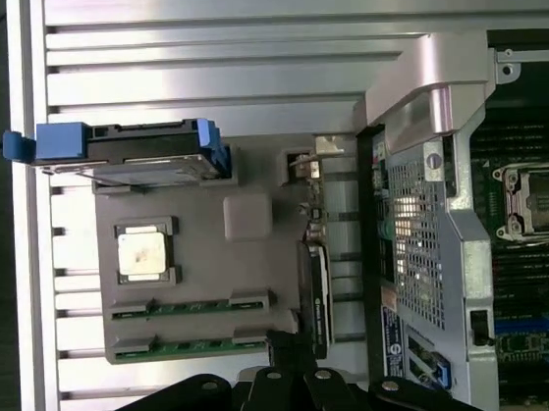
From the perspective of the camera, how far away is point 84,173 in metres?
0.250

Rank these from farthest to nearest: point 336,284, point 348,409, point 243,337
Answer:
point 336,284 > point 243,337 > point 348,409

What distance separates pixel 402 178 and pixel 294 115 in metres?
0.134

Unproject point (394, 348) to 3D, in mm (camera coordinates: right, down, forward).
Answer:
(113, 135, 365)

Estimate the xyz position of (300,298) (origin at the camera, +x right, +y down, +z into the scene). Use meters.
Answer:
(0.023, 0.083, 0.345)

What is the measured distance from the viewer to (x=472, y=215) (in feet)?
0.746

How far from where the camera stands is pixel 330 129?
1.257 ft

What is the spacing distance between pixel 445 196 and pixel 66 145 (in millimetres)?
224

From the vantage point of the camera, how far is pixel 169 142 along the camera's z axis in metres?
0.226

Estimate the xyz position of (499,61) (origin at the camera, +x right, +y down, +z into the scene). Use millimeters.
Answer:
(129, -83, 220)

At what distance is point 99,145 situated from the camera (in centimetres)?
22.4

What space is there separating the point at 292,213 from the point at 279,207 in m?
0.014

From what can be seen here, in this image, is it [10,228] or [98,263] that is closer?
[98,263]

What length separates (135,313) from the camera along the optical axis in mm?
349

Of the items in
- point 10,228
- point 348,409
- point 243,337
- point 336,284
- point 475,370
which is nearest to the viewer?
point 348,409

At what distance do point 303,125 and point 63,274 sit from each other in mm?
279

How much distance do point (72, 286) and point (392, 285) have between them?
301mm

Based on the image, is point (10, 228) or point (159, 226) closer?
point (159, 226)

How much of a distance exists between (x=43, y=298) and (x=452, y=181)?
375mm

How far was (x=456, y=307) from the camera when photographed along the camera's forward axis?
22.5 cm

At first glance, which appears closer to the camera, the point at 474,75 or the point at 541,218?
the point at 474,75

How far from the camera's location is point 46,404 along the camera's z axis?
0.369m

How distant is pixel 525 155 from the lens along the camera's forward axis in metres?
0.369
